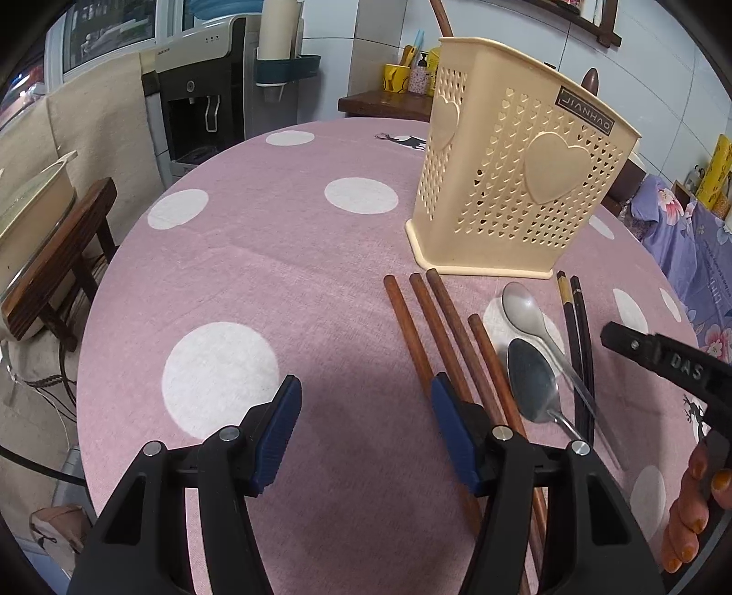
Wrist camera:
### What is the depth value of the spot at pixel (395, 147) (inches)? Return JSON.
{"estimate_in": 13.7}

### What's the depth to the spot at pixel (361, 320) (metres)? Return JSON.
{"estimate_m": 0.163}

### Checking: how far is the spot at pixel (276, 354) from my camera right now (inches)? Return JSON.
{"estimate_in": 5.6}

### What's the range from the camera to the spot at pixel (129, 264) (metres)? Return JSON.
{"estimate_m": 0.169}

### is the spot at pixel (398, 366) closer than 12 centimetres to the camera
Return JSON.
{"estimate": false}

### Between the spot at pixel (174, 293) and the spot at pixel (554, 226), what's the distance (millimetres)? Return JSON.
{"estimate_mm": 272}

